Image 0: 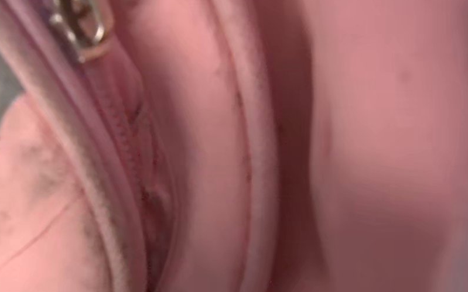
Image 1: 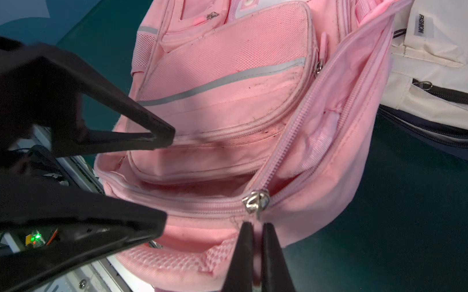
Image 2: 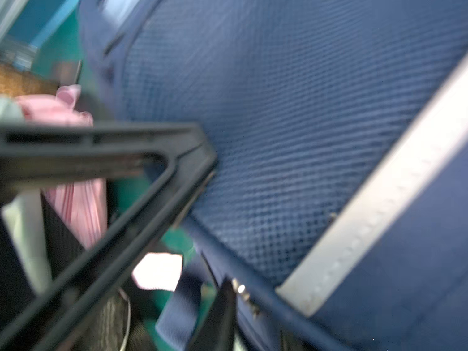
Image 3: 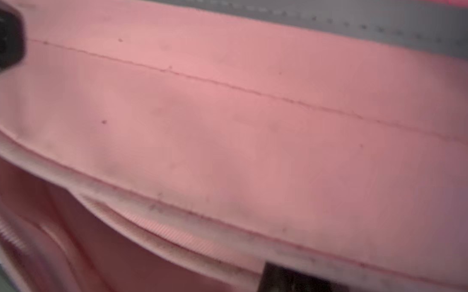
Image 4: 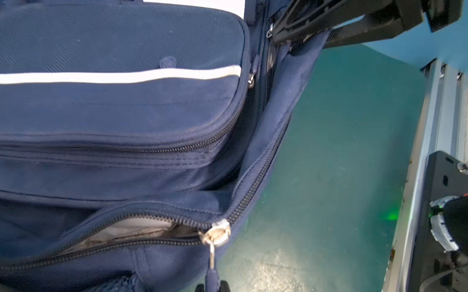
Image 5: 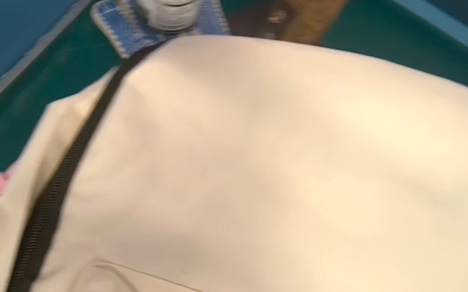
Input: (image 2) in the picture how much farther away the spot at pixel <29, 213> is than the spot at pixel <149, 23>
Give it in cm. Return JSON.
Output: {"result_cm": 12.6}
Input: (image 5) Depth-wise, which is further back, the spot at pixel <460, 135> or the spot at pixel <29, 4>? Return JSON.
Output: {"result": "spot at pixel <29, 4>"}
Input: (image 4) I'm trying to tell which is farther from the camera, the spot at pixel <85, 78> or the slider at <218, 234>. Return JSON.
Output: {"result": "spot at pixel <85, 78>"}
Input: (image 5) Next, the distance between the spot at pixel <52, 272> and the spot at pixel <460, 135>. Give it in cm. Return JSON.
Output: {"result_cm": 24.2}
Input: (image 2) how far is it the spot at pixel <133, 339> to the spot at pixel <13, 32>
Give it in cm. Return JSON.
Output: {"result_cm": 72.7}
